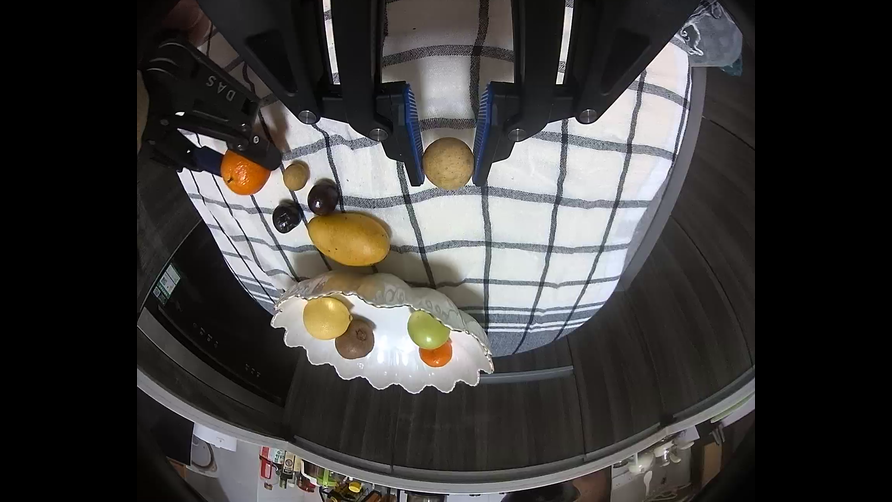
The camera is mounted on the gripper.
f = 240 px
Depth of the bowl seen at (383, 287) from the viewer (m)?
Estimated at 0.186 m.
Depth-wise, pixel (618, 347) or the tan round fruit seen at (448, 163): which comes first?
The tan round fruit seen at (448, 163) is closer to the camera.
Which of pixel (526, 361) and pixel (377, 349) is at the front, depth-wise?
Pixel (377, 349) is closer to the camera.
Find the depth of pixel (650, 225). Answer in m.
Depth: 0.728 m.
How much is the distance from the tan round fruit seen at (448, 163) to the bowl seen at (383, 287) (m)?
Around 0.124 m.
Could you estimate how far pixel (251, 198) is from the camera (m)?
Approximately 0.186 m.
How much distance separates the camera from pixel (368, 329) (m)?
That's 0.291 m.
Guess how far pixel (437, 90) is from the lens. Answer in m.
0.129 m, roughly.
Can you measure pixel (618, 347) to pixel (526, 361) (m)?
About 0.392 m.
